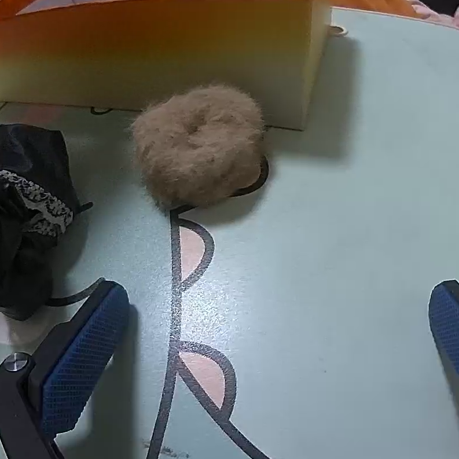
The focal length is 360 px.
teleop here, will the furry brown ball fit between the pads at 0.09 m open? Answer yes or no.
Yes
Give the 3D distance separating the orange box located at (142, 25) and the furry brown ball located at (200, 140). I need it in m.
0.066 m
